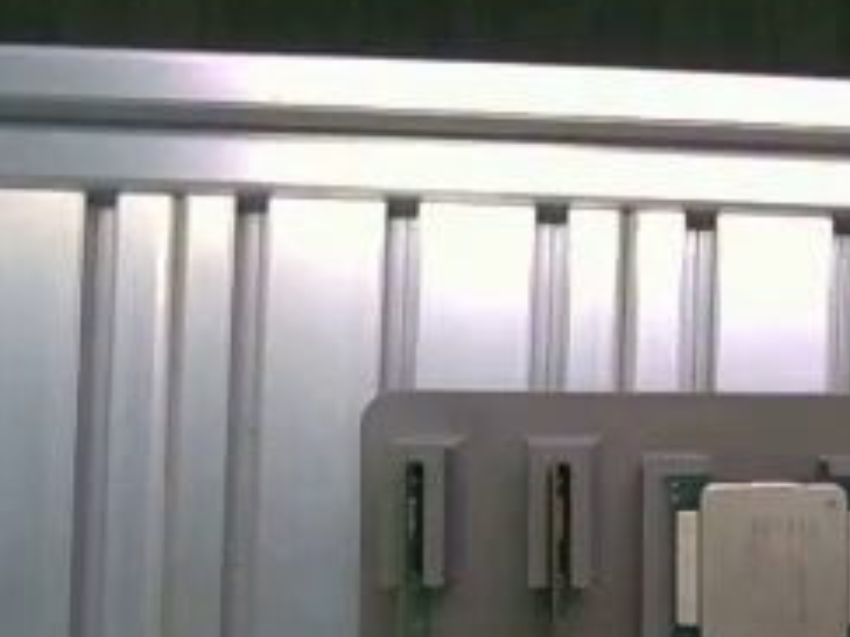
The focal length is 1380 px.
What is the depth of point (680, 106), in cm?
37.1
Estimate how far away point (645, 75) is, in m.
0.373
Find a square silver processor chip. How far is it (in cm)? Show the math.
Pixel: (774, 540)
Endpoints: (701, 568), (848, 568)
Apparent size = 848 - 701 = 147 px
Actual size: about 3.7 cm
Distance from the camera = focal length * actual size / apparent size = 1380 * 3.7 / 147 = 34.7 cm
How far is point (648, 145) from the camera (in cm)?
37.4
